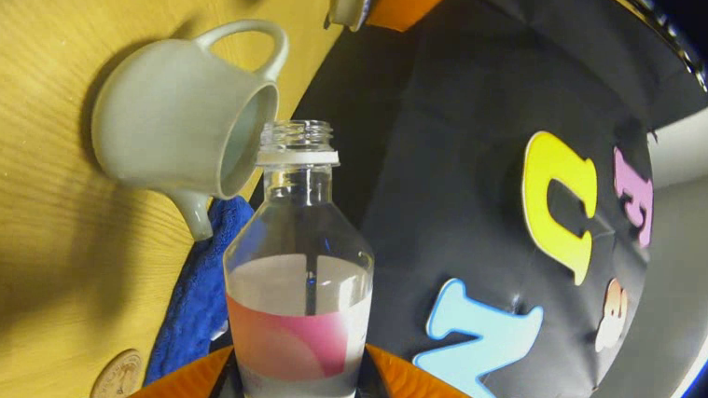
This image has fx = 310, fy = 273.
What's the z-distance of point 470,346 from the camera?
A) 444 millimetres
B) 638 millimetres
A) 444 millimetres
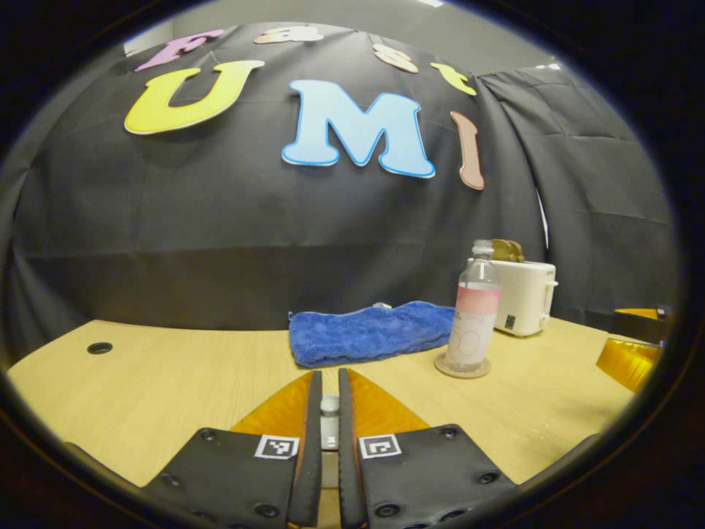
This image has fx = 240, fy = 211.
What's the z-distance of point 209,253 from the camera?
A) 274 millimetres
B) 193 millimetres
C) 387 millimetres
C) 387 millimetres
